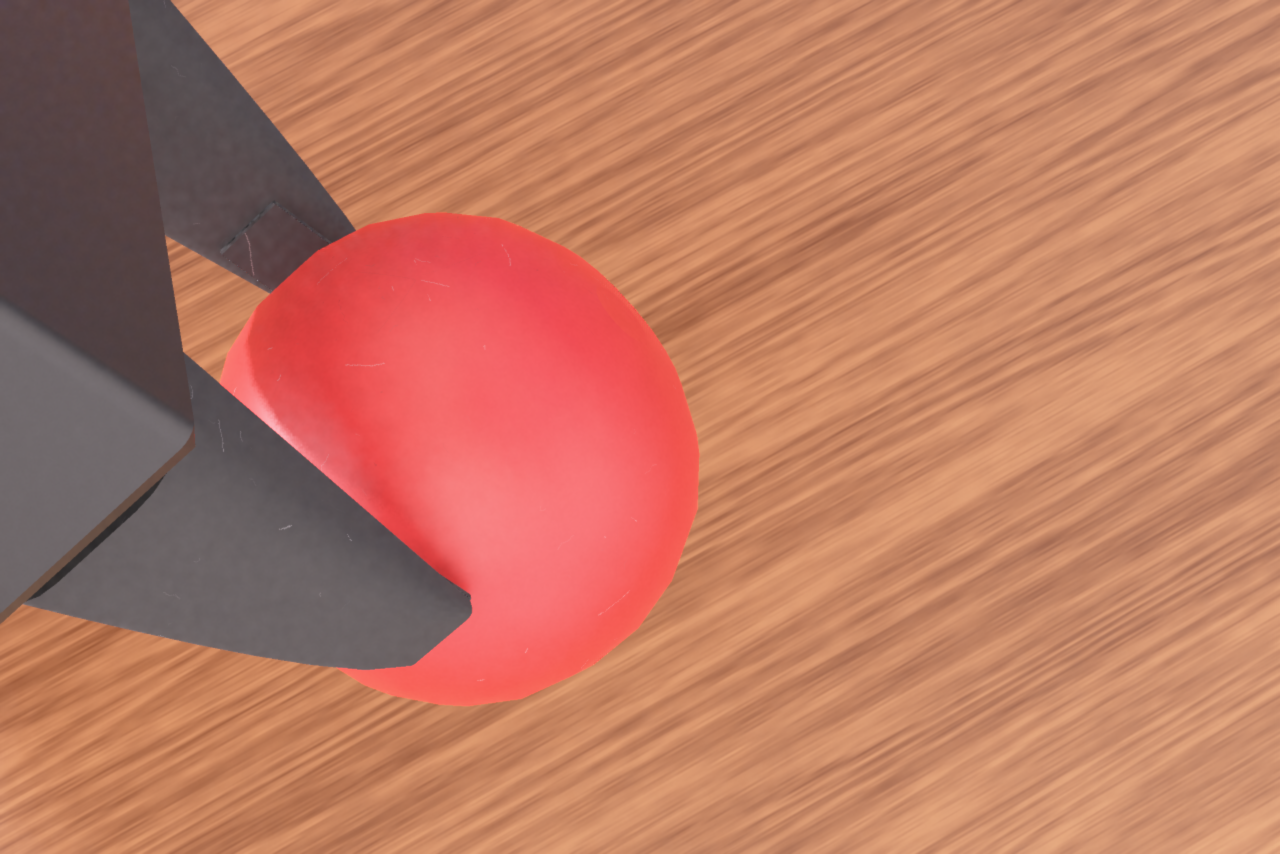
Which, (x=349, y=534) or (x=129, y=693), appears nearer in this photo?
(x=349, y=534)

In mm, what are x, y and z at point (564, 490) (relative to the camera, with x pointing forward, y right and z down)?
(382, -11, 9)

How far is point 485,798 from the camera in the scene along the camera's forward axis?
49.39 inches

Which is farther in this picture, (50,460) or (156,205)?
(156,205)

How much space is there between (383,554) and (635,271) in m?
0.985

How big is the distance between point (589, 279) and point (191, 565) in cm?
9.5

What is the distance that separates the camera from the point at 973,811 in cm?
124.6

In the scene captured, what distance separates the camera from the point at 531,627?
0.388m

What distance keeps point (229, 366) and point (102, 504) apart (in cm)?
9.9

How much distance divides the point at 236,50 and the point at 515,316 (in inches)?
40.49

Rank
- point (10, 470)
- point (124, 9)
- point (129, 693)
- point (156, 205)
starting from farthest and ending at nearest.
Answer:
point (129, 693) > point (124, 9) > point (156, 205) > point (10, 470)

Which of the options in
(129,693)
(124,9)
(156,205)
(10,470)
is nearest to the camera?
(10,470)

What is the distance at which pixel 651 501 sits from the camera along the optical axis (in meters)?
0.393

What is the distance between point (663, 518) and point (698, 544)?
0.896 metres

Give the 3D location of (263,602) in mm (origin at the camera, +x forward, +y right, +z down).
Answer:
(344, -47, 22)

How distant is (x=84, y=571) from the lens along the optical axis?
32.4 centimetres

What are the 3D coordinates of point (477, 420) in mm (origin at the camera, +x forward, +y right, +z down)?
(378, -22, -1)

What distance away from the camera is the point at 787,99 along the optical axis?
4.475 ft

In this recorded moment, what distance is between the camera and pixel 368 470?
37.8cm

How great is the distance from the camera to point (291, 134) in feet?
4.481

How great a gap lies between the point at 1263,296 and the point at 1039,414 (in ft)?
0.411

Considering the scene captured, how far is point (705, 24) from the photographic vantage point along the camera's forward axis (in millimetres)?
1379

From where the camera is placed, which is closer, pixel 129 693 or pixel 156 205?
pixel 156 205
